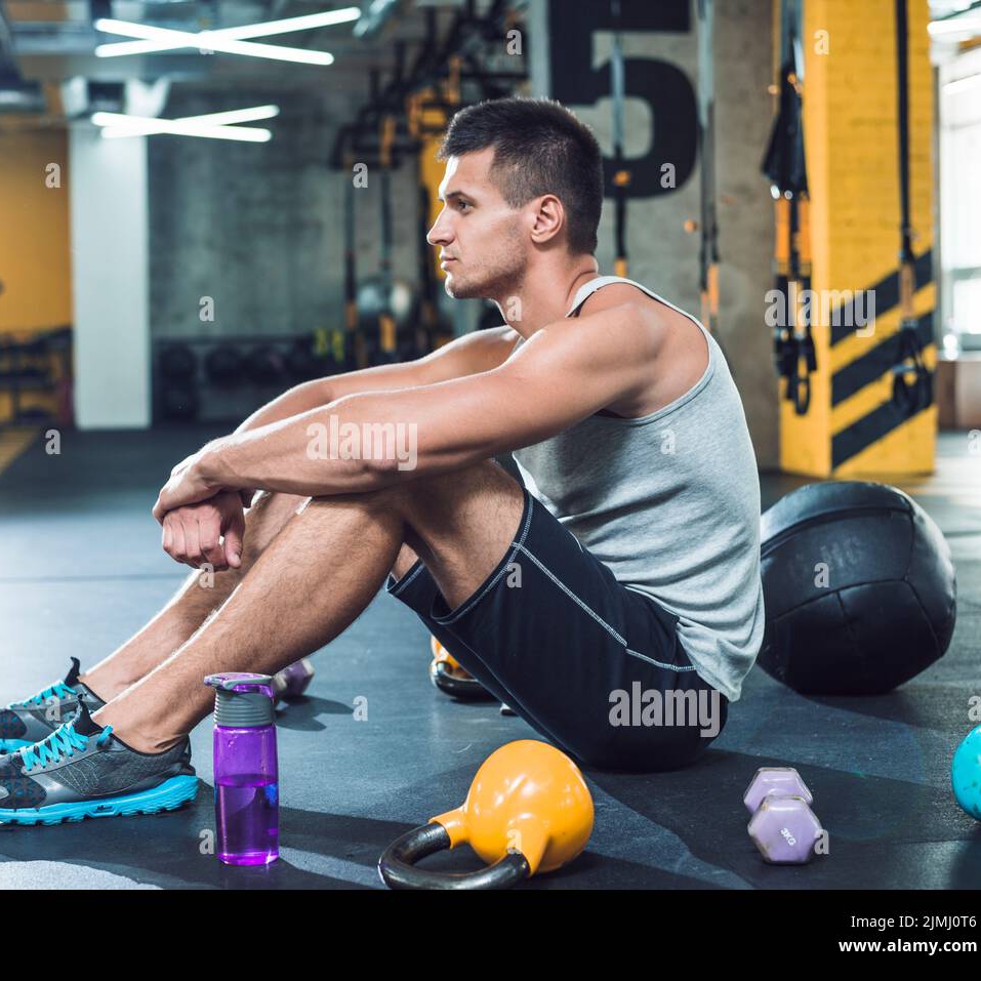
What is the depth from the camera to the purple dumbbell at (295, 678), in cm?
265.4
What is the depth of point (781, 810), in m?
1.675
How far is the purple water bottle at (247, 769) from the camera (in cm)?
171.1
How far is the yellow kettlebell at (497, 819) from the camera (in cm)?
162.4
